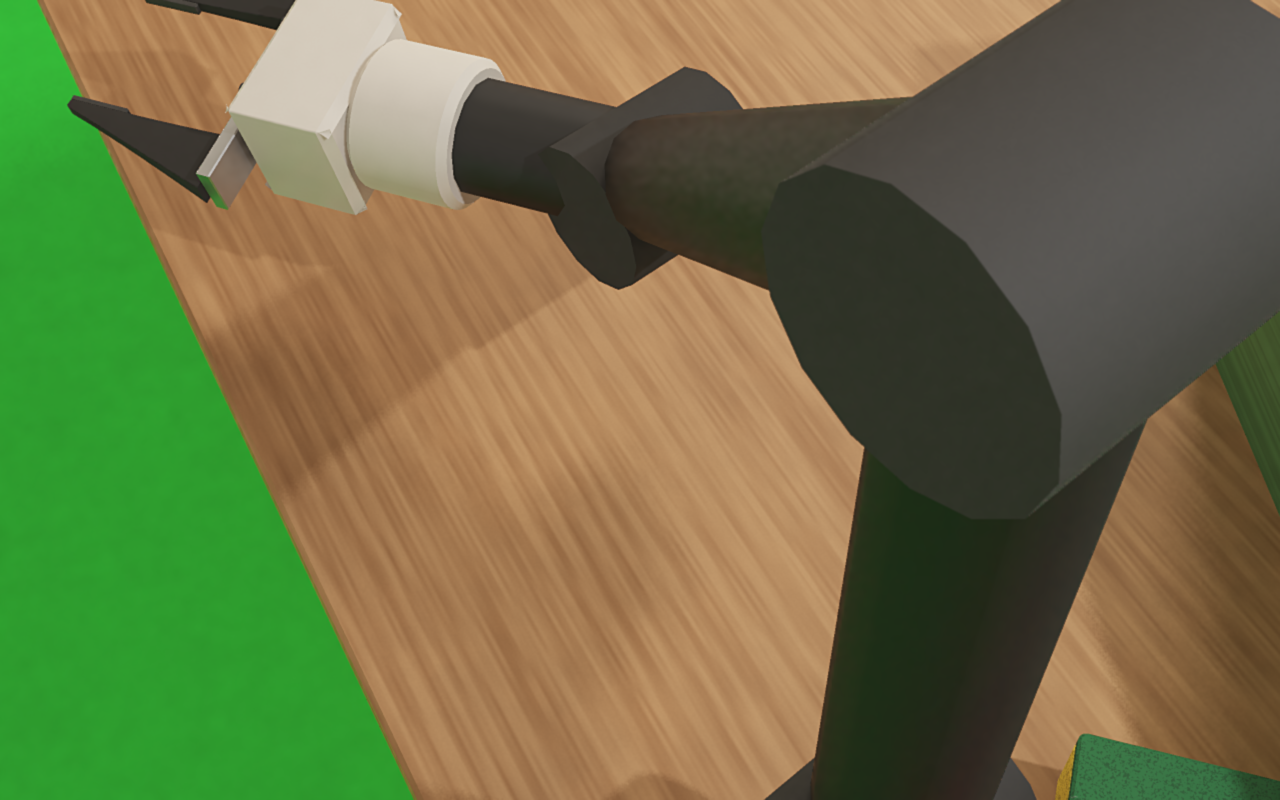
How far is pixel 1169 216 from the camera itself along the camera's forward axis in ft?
0.667

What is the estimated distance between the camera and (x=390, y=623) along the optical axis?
1.917 feet

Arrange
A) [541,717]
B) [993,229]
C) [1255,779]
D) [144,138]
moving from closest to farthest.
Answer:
[993,229] < [1255,779] < [541,717] < [144,138]

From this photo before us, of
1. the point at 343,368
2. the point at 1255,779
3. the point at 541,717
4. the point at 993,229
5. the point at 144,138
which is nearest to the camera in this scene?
the point at 993,229

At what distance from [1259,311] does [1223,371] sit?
44.4 centimetres

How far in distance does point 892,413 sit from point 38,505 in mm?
1509

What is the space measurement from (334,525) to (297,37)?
18.6 centimetres

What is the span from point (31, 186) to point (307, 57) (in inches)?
55.18

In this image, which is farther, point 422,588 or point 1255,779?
point 422,588

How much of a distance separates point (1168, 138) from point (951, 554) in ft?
0.282

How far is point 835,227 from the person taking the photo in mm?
216

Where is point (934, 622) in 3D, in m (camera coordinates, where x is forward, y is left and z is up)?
(0.285, -0.053, -0.040)

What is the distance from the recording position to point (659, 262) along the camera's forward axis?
561mm

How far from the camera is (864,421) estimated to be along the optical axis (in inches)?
9.44

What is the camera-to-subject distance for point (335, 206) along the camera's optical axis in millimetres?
615

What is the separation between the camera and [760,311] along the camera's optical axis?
668 mm

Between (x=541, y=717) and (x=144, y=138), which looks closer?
(x=541, y=717)

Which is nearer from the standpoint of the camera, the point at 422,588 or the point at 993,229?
the point at 993,229

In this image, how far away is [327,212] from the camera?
2.319 ft

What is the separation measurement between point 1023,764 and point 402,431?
27.0 cm

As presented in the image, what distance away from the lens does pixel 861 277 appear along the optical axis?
0.715ft

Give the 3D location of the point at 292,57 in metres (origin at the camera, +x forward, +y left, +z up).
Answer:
(0.591, 0.130, 0.128)

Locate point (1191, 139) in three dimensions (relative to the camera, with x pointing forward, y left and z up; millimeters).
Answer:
(207, -72, 34)
